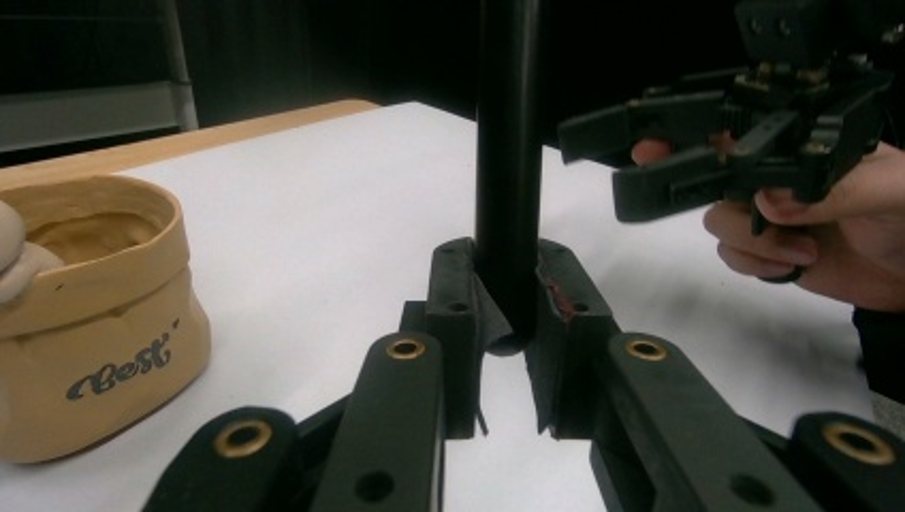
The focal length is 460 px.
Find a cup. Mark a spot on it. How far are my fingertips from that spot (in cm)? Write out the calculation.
Where the fingertips would meet: at (493, 287), depth ≈ 11.4 cm
Cup: at (97, 321), depth ≈ 14.9 cm
Ahead = object depth − fingertip depth = 14.9 − 11.4 = 3.5 cm
Right of the fingertips ≈ -12.6 cm
Down from the fingertips ≈ 1.3 cm
Straight-line distance = √(ahead² + right² + down²) = √(3.5² + (-12.6)² + 1.3²) = 13.1 cm
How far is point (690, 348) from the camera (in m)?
0.266
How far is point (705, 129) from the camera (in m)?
0.234
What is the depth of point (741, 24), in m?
0.227
